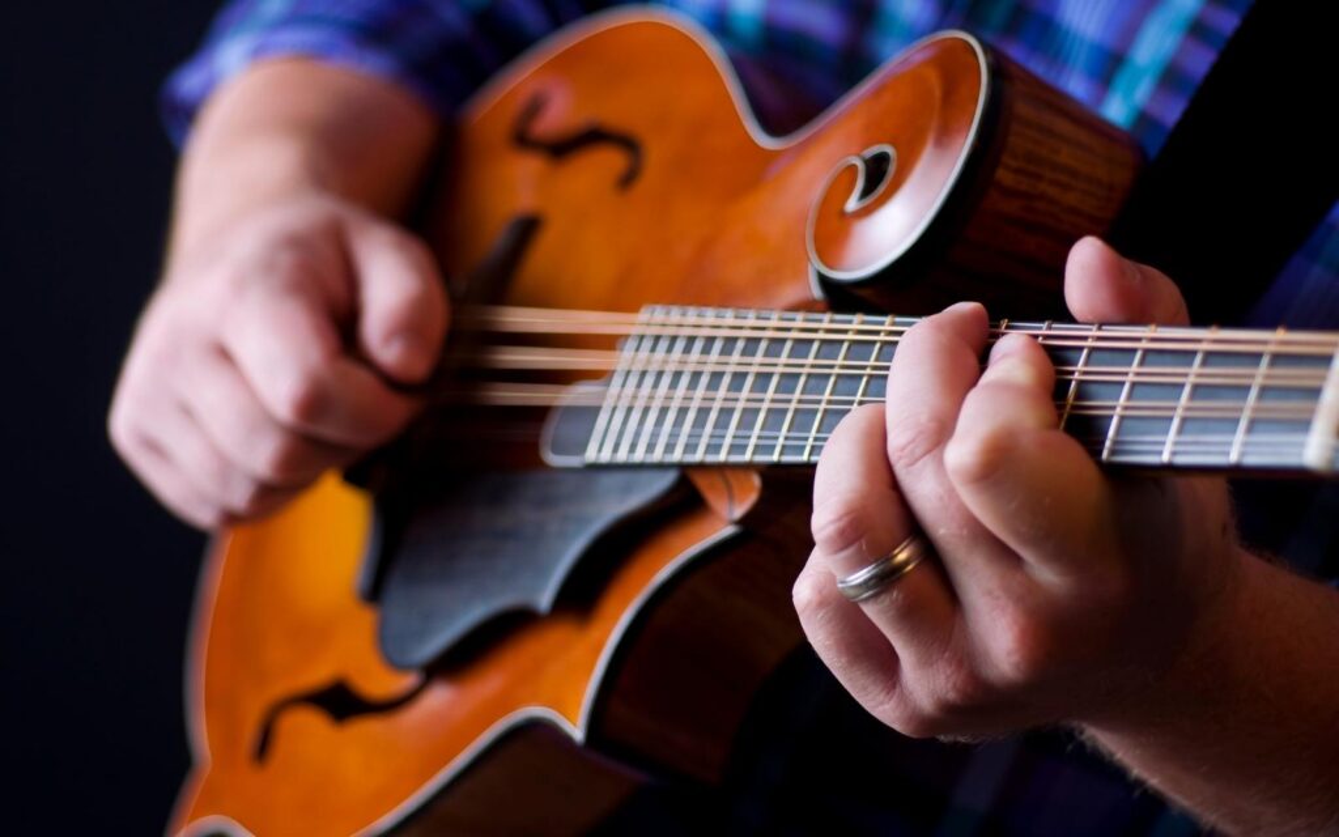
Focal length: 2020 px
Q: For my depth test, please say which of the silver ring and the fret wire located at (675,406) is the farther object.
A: fret wire
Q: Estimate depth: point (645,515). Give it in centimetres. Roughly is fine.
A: 55
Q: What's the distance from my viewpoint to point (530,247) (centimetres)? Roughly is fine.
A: 69
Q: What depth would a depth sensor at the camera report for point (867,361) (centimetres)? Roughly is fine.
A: 46
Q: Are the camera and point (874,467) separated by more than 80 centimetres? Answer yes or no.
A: No.
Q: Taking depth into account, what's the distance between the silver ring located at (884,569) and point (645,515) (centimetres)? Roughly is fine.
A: 13
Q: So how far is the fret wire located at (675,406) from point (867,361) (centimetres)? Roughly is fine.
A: 7
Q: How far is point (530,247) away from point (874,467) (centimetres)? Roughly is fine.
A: 29
